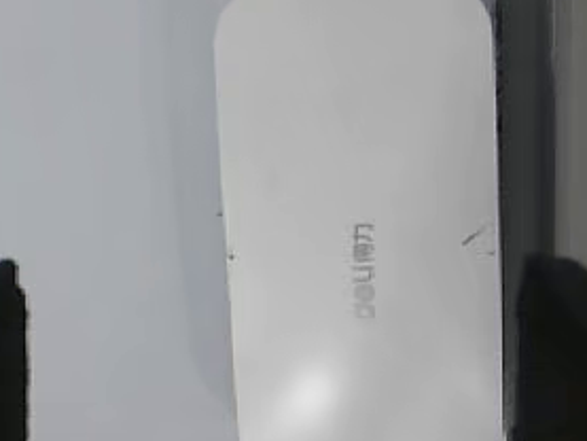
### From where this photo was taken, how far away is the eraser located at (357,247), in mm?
245 millimetres.

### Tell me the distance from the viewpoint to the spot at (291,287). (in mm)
249 millimetres.

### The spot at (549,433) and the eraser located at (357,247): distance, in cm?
13.5 centimetres.

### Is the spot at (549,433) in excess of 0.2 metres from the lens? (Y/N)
N.

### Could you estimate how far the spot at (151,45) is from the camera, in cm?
25.6 centimetres.

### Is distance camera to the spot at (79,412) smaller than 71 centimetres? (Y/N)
Y.

